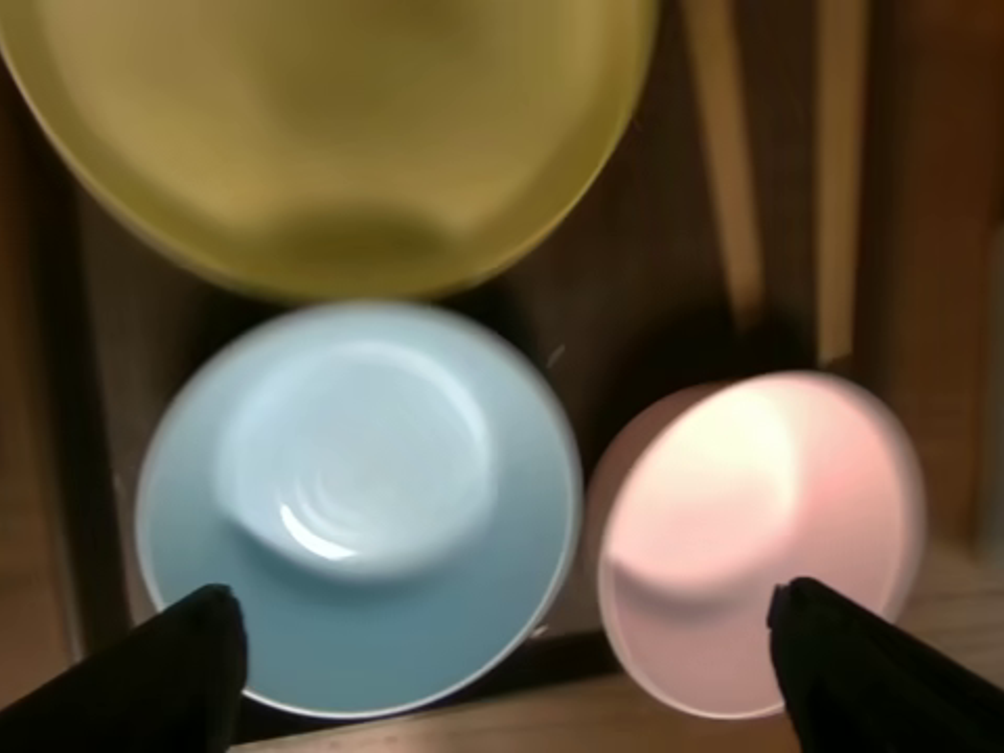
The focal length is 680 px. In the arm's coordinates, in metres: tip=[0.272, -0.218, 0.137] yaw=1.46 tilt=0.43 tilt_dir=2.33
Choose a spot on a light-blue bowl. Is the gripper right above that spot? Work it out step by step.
Light-blue bowl: pixel (360, 480)
Where the gripper would land: (381, 428)
Gap right in the picture ~ -0.007 m
Gap up in the picture ~ -0.018 m
Picture right, in the arm's axes = (cos(yaw), sin(yaw)) = (cos(1.46), sin(1.46)) = (0.111, 0.994)
Picture up, in the arm's axes = (-sin(yaw), cos(yaw)) = (-0.994, 0.111)
Move = gap right * picture right + gap up * picture up = -0.007 * (0.111, 0.994) + (-0.018) * (-0.994, 0.111) = (0.017, -0.009) m
Target = tip + move = (0.272, -0.218) + (0.017, -0.009) = (0.289, -0.227) m
Length of the move = sqrt(0.017**2 + (-0.009)**2) = 0.019 m
Lined up (within 0.02 m)? 0.019 < 0.02, so yes
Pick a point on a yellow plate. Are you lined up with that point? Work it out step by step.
Yellow plate: pixel (346, 147)
Where the gripper would land: (381, 428)
Gap right in the picture ~ -0.009 m
Gap up in the picture ~ 0.091 m
Picture right, in the arm's axes = (cos(yaw), sin(yaw)) = (cos(1.46), sin(1.46)) = (0.111, 0.994)
Picture up, in the arm's axes = (-sin(yaw), cos(yaw)) = (-0.994, 0.111)
Move = gap right * picture right + gap up * picture up = -0.009 * (0.111, 0.994) + 0.091 * (-0.994, 0.111) = (-0.091, 0.001) m
Target = tip + move = (0.272, -0.218) + (-0.091, 0.001) = (0.181, -0.217) m
Length of the move = sqrt((-0.091)**2 + 0.001**2) = 0.091 m
Lined up (within 0.02 m)? 0.091 >= 0.02, so no
